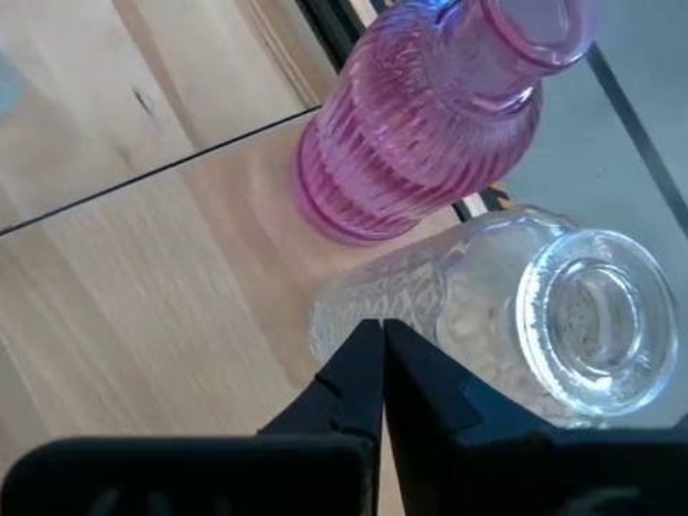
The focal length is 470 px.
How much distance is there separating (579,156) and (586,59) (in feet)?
1.12

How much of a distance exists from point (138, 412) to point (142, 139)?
0.14 metres

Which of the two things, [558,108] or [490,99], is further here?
[558,108]

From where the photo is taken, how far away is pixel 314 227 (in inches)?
8.17

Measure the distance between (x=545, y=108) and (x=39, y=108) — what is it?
57.22 inches

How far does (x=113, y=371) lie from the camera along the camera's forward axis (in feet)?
0.59

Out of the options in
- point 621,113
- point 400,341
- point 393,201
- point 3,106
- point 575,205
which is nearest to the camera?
point 400,341

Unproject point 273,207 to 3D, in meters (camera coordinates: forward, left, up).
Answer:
(0.206, 0.031, 0.022)

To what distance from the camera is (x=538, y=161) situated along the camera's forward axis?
1368 mm

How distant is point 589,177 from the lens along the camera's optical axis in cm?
141.8

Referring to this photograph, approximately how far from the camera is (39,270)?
177 millimetres

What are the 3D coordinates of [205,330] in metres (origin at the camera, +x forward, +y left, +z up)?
(0.191, 0.057, -0.030)

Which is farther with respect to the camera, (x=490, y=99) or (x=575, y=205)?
(x=575, y=205)

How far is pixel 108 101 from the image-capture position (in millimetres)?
236

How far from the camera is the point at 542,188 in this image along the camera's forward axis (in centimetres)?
135.9

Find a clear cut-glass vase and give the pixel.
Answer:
(562, 323)

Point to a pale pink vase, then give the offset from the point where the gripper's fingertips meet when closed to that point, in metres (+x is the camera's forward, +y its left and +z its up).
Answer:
(432,116), offset (0.014, -0.013, 0.056)

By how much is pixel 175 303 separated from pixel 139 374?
31 millimetres

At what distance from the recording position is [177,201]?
7.67 inches
